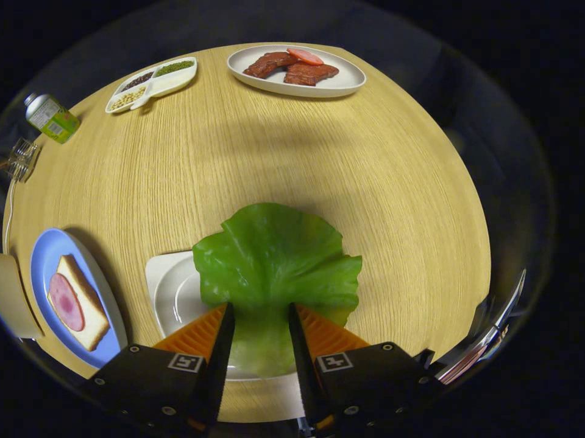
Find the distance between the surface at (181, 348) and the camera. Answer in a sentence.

The camera sees the surface at (181, 348) at a depth of 6.7cm.

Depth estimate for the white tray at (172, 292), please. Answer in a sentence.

The image puts the white tray at (172, 292) at a depth of 13.2cm.

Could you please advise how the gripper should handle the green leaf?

Hold it gently with light pressure so that it doesn't tear or crumple.

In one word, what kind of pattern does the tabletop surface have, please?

Woodgrain

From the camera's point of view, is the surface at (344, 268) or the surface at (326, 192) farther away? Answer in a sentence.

Between the surface at (326, 192) and the surface at (344, 268), the one lying at greater depth is the surface at (326, 192).

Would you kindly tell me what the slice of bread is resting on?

The slice of bread is resting on a blue plate.

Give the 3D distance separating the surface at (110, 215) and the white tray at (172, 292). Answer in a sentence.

As the crow flies, the surface at (110, 215) to the white tray at (172, 292) is 11.8cm.

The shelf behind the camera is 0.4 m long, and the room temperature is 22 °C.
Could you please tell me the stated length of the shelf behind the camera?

0.4 m

